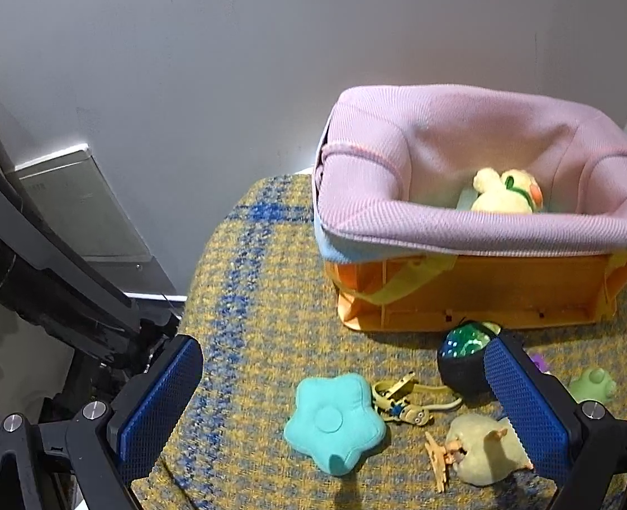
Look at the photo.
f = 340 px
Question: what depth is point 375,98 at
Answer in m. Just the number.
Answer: 0.294

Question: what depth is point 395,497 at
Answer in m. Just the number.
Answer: 0.208

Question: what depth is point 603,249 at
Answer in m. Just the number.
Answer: 0.165

